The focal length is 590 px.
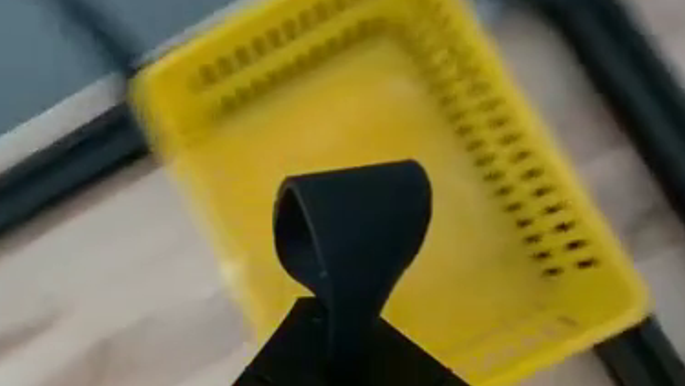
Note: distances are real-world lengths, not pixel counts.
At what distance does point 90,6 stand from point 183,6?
0.049m

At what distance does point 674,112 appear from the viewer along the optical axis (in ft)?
0.799

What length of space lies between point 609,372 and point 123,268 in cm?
20.8

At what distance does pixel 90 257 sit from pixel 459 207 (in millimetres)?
165

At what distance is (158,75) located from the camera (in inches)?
8.28

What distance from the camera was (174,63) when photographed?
0.690ft

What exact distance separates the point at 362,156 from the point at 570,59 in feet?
0.317

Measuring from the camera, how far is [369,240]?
98 mm

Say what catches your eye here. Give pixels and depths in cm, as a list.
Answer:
- yellow basket [492,163]: 24.2 cm
- black clip [355,236]: 9.8 cm

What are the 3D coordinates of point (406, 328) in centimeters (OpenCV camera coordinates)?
(2.5, 5.6, 24.6)

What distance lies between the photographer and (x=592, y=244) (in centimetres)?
20.5

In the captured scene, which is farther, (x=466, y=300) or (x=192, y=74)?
(x=466, y=300)

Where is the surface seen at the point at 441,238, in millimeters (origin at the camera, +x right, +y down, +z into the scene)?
(40, 19, 251)

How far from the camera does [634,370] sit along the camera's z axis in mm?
235

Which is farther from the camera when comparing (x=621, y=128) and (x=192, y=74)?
(x=621, y=128)

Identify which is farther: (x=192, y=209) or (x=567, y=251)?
(x=192, y=209)

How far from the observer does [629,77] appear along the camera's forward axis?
0.247 metres

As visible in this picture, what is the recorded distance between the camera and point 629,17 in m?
0.248
